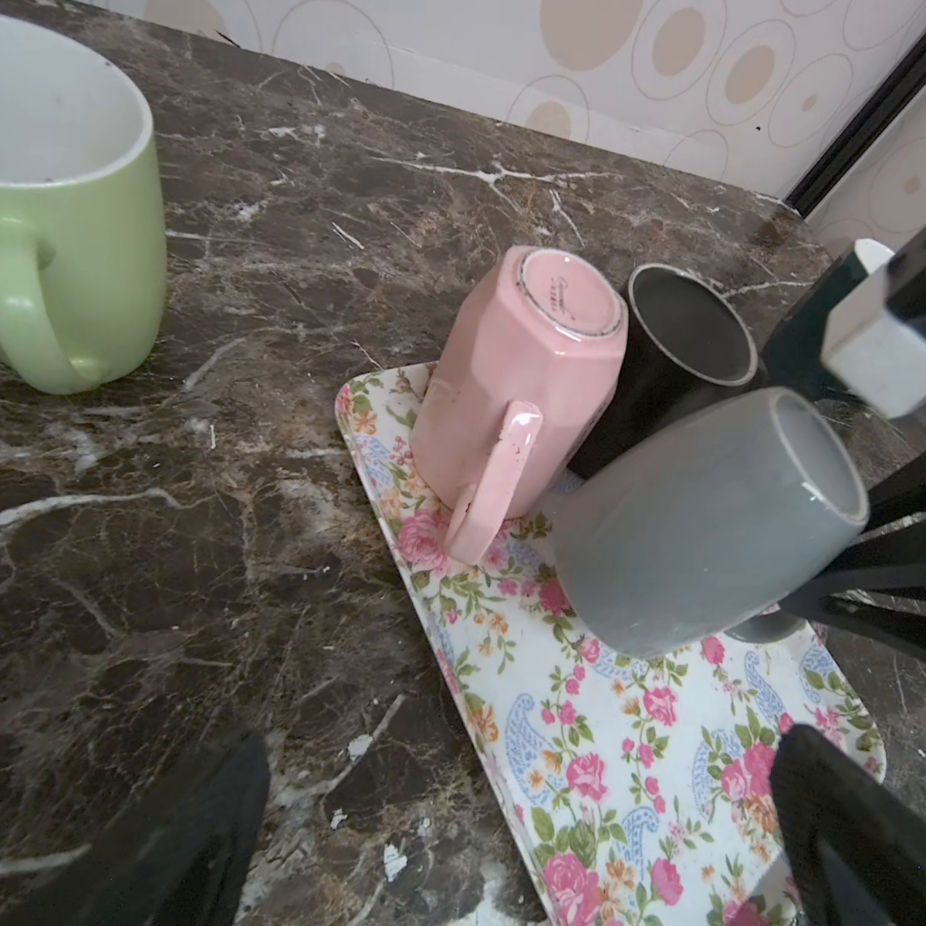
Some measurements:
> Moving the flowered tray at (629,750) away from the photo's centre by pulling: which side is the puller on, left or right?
Right
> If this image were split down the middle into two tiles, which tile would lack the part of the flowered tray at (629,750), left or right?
Left
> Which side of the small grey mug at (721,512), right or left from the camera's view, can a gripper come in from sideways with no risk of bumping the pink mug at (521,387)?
Right
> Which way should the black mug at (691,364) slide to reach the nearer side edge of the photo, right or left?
Right
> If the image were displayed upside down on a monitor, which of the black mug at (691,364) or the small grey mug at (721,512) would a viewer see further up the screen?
The small grey mug
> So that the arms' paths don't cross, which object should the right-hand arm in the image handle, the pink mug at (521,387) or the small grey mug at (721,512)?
The small grey mug
